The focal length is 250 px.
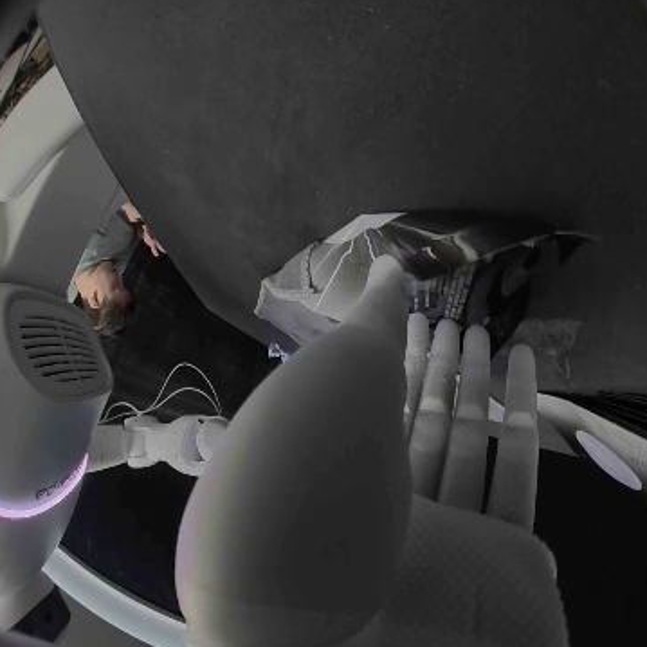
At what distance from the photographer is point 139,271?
4.014 feet

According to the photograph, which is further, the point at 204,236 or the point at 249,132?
the point at 204,236

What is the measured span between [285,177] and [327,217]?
2.8 cm

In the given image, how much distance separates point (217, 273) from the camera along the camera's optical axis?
332 mm

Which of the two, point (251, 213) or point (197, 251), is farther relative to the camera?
point (197, 251)

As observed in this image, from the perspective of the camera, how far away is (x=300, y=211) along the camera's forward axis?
14.1 centimetres

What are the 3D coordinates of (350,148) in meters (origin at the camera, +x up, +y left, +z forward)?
(0.057, -0.010, 0.091)

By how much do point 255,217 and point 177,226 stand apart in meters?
0.147

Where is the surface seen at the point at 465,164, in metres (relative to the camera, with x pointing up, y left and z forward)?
(0.046, -0.048, 0.070)

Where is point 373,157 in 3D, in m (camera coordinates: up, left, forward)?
(0.054, -0.019, 0.090)

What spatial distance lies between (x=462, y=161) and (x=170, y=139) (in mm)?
167

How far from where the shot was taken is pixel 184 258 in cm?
35.0

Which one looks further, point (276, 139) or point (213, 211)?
point (213, 211)

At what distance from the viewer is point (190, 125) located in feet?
0.375

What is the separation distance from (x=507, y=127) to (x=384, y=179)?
0.051 metres

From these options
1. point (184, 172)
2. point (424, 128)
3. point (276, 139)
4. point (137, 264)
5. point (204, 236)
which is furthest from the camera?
point (137, 264)

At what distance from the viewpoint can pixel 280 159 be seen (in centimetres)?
11.3

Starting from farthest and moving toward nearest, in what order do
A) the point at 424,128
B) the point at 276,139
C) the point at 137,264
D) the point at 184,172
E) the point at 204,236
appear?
1. the point at 137,264
2. the point at 204,236
3. the point at 184,172
4. the point at 276,139
5. the point at 424,128

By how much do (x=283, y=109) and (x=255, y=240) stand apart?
0.116 m

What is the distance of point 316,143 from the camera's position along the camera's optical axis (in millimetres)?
96

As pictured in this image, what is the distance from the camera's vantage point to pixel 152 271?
1.256 metres

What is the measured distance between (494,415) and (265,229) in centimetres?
28.9

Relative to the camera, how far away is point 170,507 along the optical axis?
103.7cm
